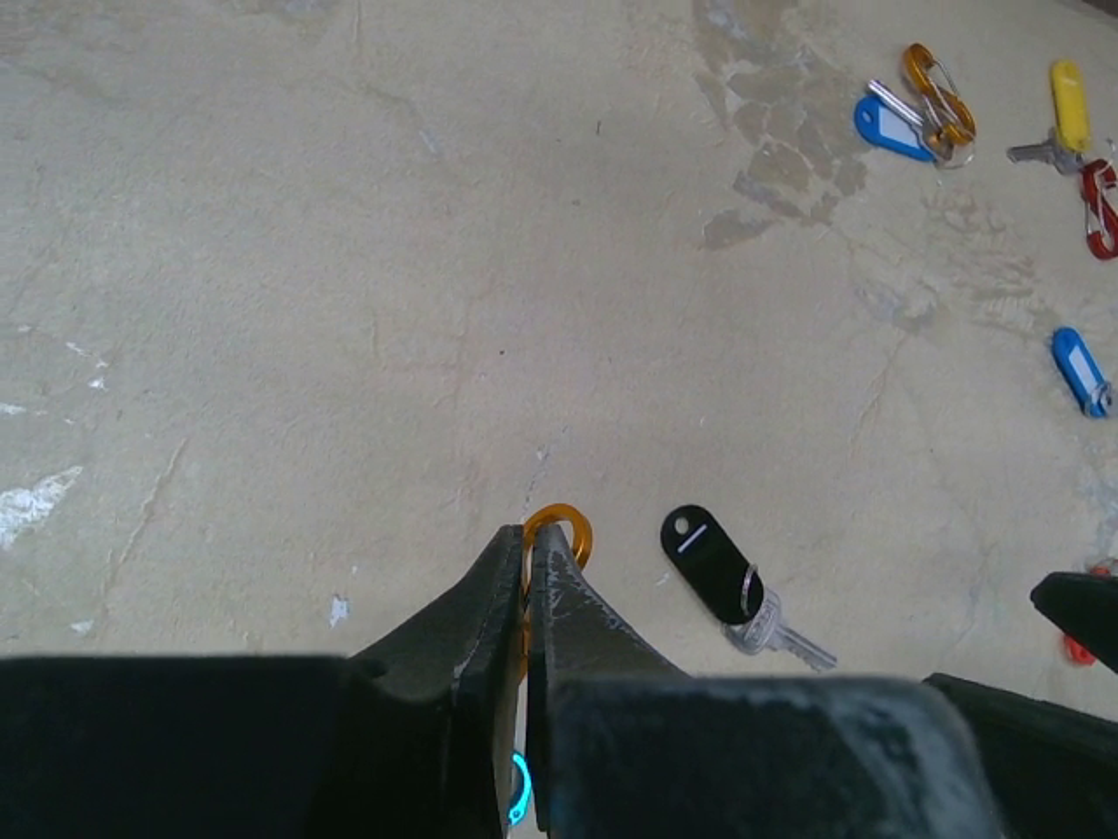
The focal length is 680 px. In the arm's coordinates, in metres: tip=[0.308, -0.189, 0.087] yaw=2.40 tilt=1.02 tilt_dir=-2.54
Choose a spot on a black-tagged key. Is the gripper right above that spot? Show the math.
Black-tagged key: at (696, 542)
Spot straight below the gripper: (459, 536)
Gap right in the image ≈ 0.084 m
Gap up in the image ≈ -0.002 m
Image right, in the arm's axes = (cos(yaw), sin(yaw)) = (cos(2.40), sin(2.40)) = (-0.737, 0.675)
Image up, in the arm's axes = (-sin(yaw), cos(yaw)) = (-0.675, -0.737)
Move = gap right × image right + gap up × image up = 0.084 × (-0.737, 0.675) + (-0.002) × (-0.675, -0.737) = (-0.061, 0.058) m
Target = tip + move = (0.308, -0.189) + (-0.061, 0.058) = (0.247, -0.131) m
Distance to move = √((-0.061)² + 0.058²) = 0.084 m
Lined up (within 0.02 m)? 0.084 ≥ 0.02, so no
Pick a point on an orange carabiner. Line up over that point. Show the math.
Orange carabiner: at (949, 130)
Spot straight below the gripper: (459, 536)
Gap right in the image ≈ 0.213 m
Gap up in the image ≈ 0.180 m
Image right, in the arm's axes = (cos(yaw), sin(yaw)) = (cos(2.40), sin(2.40)) = (-0.737, 0.675)
Image up, in the arm's axes = (-sin(yaw), cos(yaw)) = (-0.675, -0.737)
Move = gap right × image right + gap up × image up = 0.213 × (-0.737, 0.675) + 0.180 × (-0.675, -0.737) = (-0.278, 0.011) m
Target = tip + move = (0.308, -0.189) + (-0.278, 0.011) = (0.030, -0.178) m
Distance to move = √((-0.278)² + 0.011²) = 0.278 m
Lined up already (within 0.02 m)? 0.278 ≥ 0.02, so no
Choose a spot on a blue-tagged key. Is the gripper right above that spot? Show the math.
Blue-tagged key: at (1076, 366)
Spot straight below the gripper: (459, 536)
Gap right in the image ≈ 0.294 m
Gap up in the image ≈ 0.081 m
Image right, in the arm's axes = (cos(yaw), sin(yaw)) = (cos(2.40), sin(2.40)) = (-0.737, 0.675)
Image up, in the arm's axes = (-sin(yaw), cos(yaw)) = (-0.675, -0.737)
Move = gap right × image right + gap up × image up = 0.294 × (-0.737, 0.675) + 0.081 × (-0.675, -0.737) = (-0.271, 0.139) m
Target = tip + move = (0.308, -0.189) + (-0.271, 0.139) = (0.037, -0.050) m
Distance to move = √((-0.271)² + 0.139²) = 0.305 m
Lined up (within 0.02 m)? 0.305 ≥ 0.02, so no
